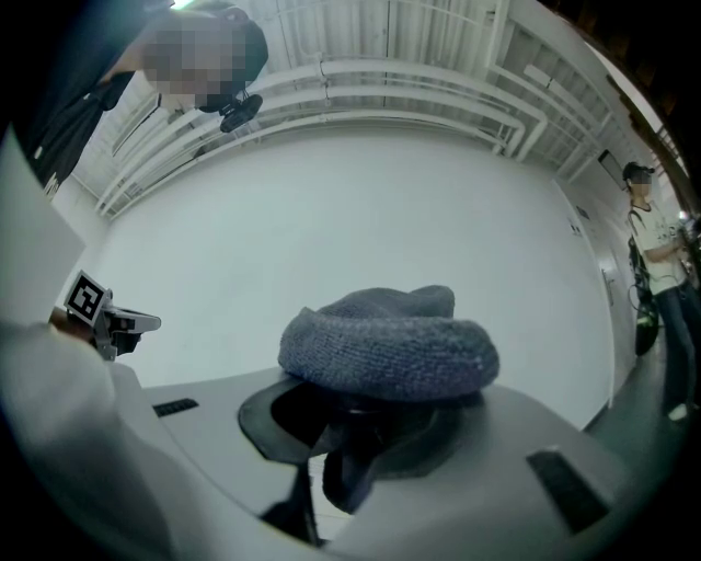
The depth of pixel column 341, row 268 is 61.2 cm.
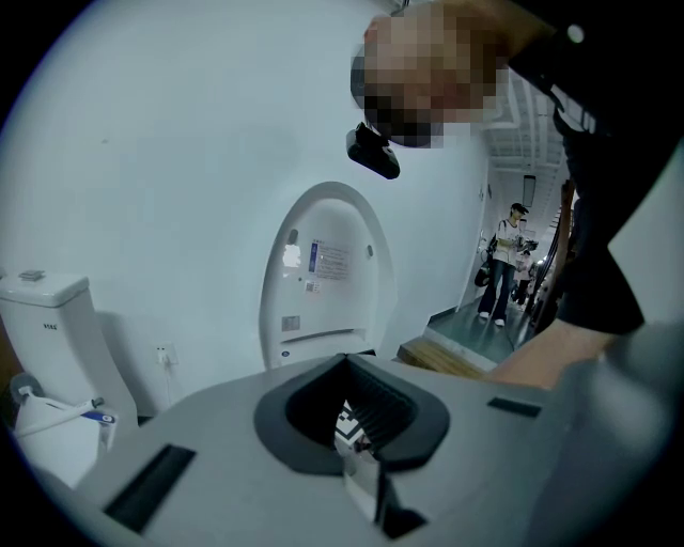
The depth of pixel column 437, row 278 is 110.4 cm.
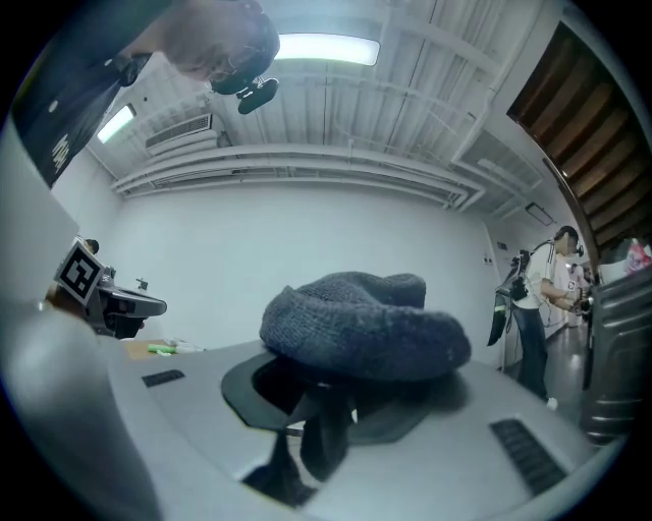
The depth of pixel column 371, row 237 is 150.2 cm.
